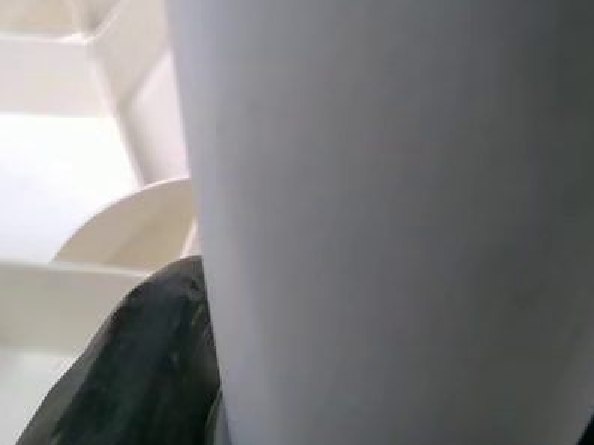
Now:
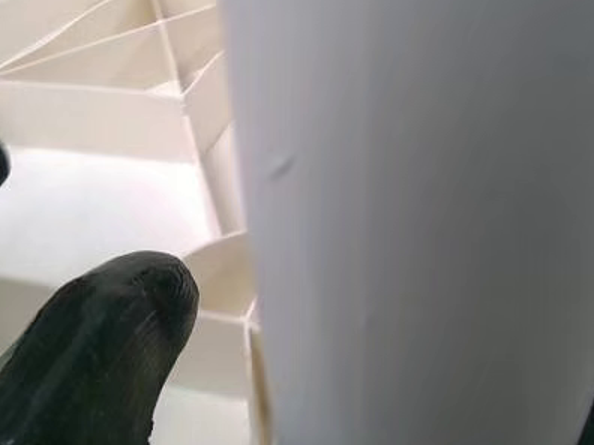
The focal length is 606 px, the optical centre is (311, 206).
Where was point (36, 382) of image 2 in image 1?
on the gripper
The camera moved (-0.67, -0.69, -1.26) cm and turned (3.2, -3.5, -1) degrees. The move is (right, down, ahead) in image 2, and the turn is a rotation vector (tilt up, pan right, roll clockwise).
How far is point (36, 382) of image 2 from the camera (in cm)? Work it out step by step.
Same point in image 1: it moves with the camera, so can't triangulate
Depth by eye: about 6.1 cm
